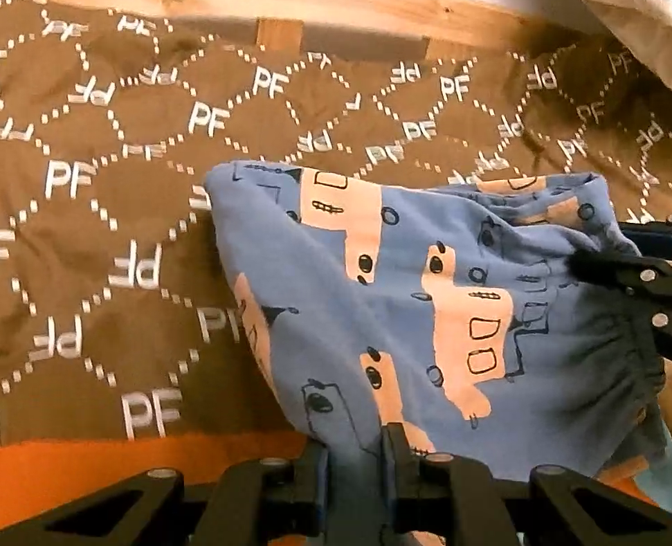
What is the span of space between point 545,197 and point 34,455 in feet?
0.96

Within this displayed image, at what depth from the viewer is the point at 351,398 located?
145 millimetres

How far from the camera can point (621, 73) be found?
18.22 inches

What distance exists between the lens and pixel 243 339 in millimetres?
278

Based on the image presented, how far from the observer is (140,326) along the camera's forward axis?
27.7cm

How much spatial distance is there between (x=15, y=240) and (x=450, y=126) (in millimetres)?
389

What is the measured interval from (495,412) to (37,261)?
0.26m

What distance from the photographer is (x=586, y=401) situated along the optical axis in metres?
0.21

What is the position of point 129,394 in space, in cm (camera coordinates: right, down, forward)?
(-10.9, 6.2, 24.7)

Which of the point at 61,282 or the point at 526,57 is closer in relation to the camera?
the point at 61,282

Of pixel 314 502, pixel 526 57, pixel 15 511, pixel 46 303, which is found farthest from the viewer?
pixel 526 57

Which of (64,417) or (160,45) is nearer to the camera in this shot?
(64,417)

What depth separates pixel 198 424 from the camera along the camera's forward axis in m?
0.24

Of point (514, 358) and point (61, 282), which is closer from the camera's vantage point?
point (514, 358)

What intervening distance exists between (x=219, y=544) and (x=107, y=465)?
189 millimetres

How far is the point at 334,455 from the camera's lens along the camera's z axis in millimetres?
131

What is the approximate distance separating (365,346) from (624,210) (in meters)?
0.33

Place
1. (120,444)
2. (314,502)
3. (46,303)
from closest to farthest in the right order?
(314,502) → (120,444) → (46,303)

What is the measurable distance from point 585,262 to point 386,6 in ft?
1.28

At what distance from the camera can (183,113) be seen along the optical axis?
0.39 meters

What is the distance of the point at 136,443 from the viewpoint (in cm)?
23.2

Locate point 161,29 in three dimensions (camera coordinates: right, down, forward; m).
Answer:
(-0.161, -0.227, 0.416)

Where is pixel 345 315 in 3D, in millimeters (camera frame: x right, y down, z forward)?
(3, 15, 176)
